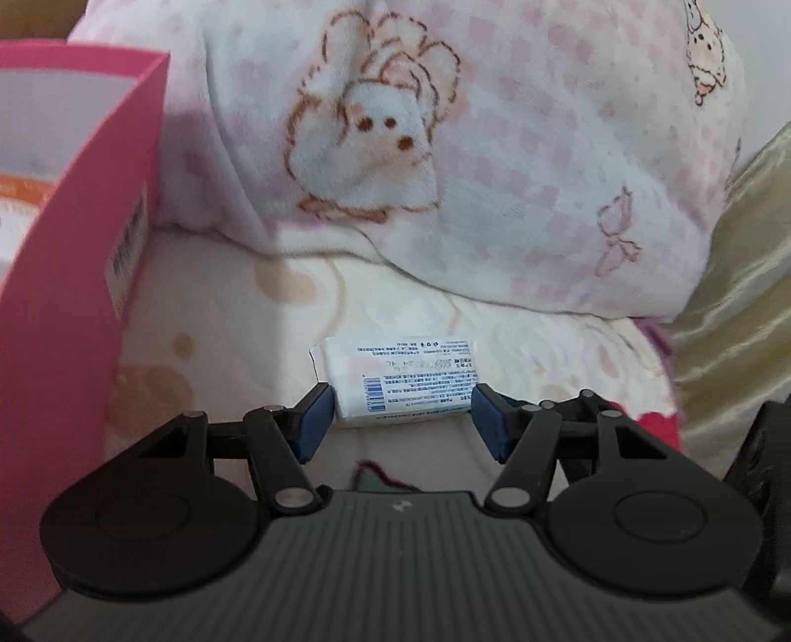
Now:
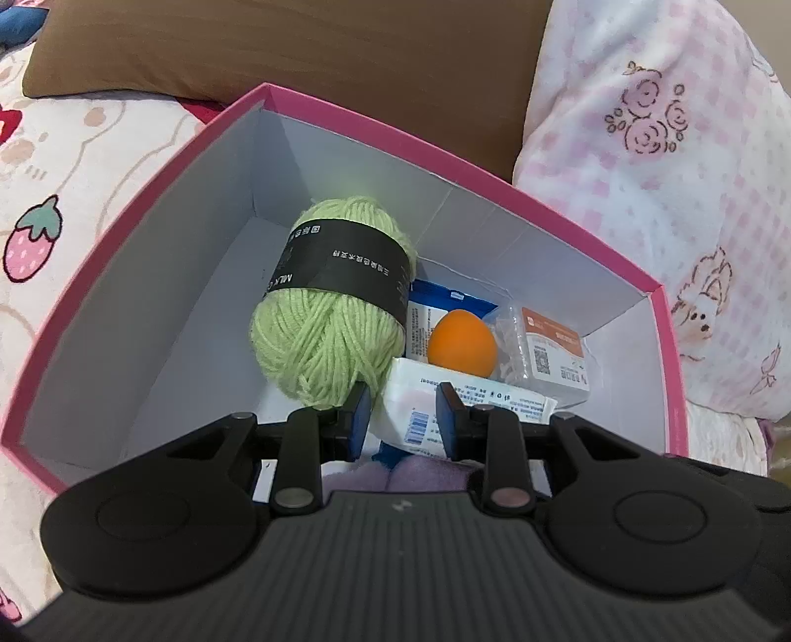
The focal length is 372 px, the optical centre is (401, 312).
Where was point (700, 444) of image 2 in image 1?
[506, 365]
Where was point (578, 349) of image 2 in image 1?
hidden
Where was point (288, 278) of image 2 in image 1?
out of view
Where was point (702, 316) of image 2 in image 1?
[389, 123]
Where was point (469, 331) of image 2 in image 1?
out of view
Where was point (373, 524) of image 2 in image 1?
on the gripper
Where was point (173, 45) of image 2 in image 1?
out of view
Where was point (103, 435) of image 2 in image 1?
out of view
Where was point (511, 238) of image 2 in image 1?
out of view
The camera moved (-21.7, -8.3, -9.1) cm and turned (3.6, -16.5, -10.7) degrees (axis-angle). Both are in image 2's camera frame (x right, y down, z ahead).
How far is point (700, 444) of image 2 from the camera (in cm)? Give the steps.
Match in image 1: (506, 365)
Lens distortion: too large to triangulate
Depth by eye ≈ 30.1 cm
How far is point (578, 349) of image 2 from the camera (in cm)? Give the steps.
Match in image 1: hidden, so can't triangulate
Depth by eye ≈ 24.9 cm
